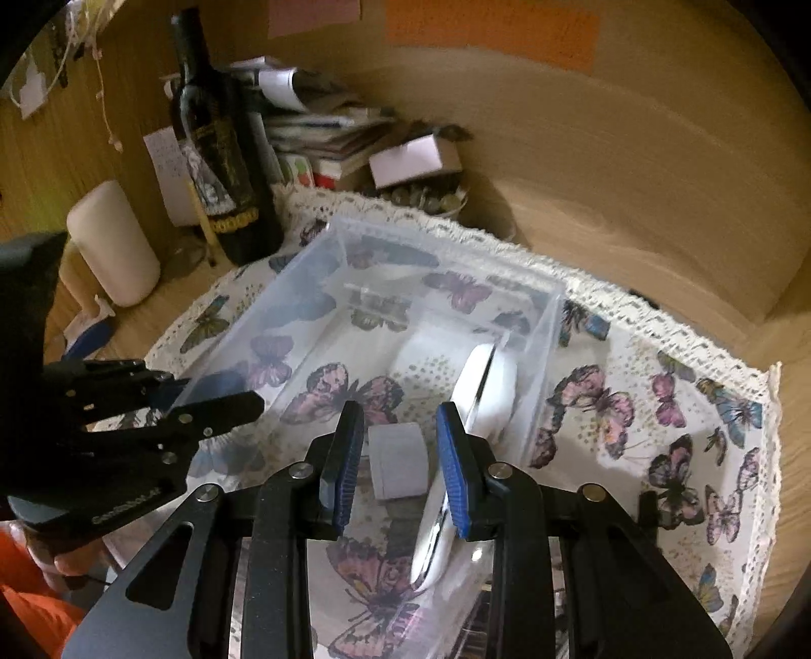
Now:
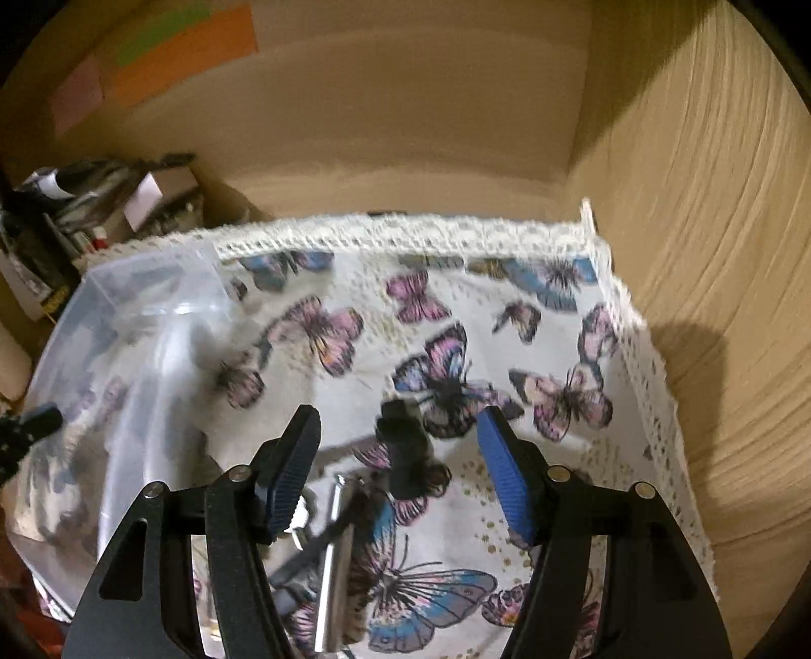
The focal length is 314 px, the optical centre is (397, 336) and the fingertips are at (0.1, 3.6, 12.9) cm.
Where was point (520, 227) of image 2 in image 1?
[733, 362]
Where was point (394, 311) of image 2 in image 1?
[655, 408]
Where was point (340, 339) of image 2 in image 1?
[619, 421]
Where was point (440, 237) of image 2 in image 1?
[685, 347]
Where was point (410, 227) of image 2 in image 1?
[671, 330]
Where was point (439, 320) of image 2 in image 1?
[679, 428]
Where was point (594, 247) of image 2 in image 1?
[769, 400]
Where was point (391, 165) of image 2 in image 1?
[658, 252]
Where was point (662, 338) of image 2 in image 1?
[785, 491]
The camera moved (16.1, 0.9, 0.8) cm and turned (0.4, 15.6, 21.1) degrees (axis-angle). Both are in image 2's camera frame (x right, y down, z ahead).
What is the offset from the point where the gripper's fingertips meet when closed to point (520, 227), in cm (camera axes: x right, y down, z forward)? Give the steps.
Match in image 1: (733, 362)
Lens distortion: too large to triangulate
Estimated depth ≈ 25.1 cm
Right of the camera ≈ 10.9 cm
Down from the camera ≈ -9.6 cm
From the fingertips = (right, down, depth) - fingertips = (10.9, -9.6, 25.1) - (0.1, 3.6, 12.9) = (10.8, -13.2, 12.2) cm
If I closed now, would that point be between the fingertips? no
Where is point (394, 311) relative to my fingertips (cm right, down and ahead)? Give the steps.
Match in image 1: (655, 408)
Lens distortion: too large to triangulate
Estimated depth ≈ 22.7 cm
Right of the camera = (x - centre x) · depth / focal length = (394 - 397) · 22.7 / 314 = -0.2 cm
Down from the camera = (y - centre y) · depth / focal length = (311 - 336) · 22.7 / 314 = -1.8 cm
From the fingertips = (right, down, depth) - fingertips = (-0.2, -1.8, 22.7) - (0.1, 3.6, 12.9) = (-0.3, -5.4, 9.8) cm
If I closed now, would that point be between the fingertips? no
